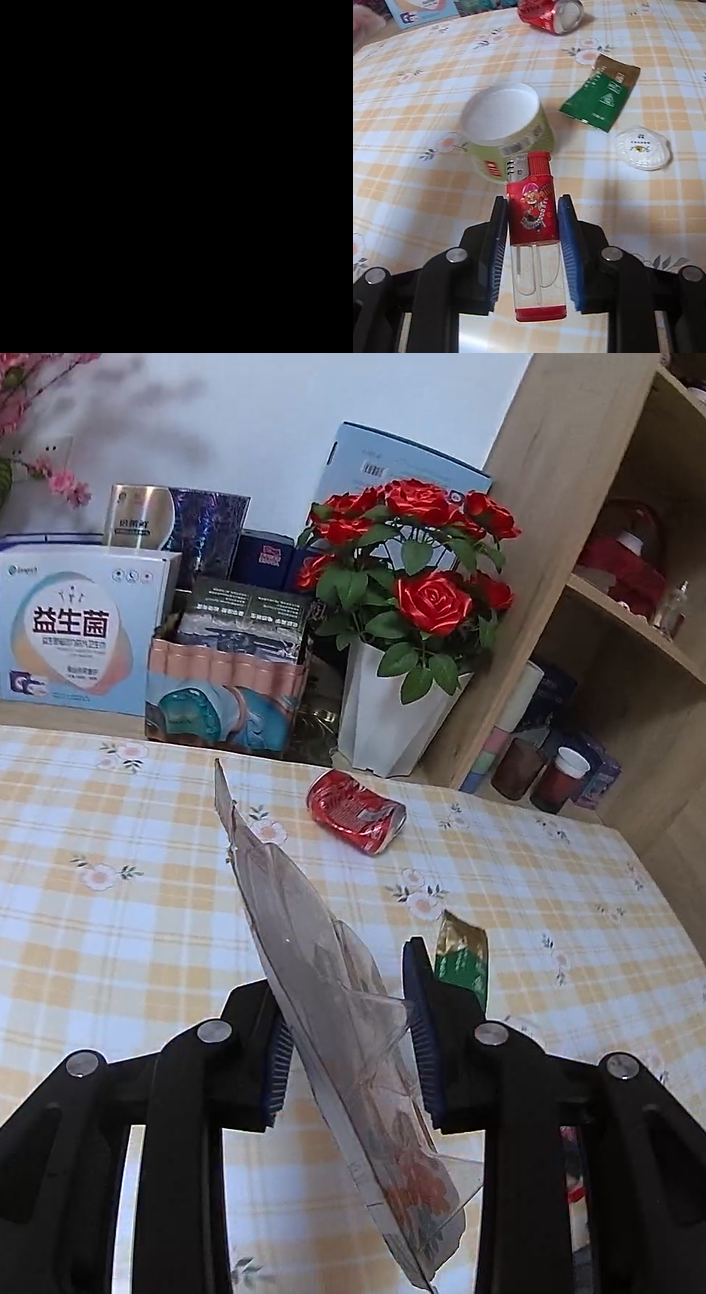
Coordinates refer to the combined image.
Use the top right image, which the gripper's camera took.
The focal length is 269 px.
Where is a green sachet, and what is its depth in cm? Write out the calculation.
Pixel: (602, 90)
Edge pixels: (585, 81), (625, 104)
Span in the image = √((625 - 585)² + (104 - 81)²) = 46 px
Actual span ≈ 4.9 cm
Distance = focal length × actual span / span in the image = 269 × 4.9 / 46 = 28.7 cm
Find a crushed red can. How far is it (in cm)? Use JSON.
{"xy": [552, 12], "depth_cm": 35.6}
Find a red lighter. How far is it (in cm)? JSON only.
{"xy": [534, 235], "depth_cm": 11.7}
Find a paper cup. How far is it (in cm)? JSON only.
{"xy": [503, 125], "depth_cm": 21.6}
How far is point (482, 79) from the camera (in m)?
0.360
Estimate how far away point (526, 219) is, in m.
0.121
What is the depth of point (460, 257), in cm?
7.5
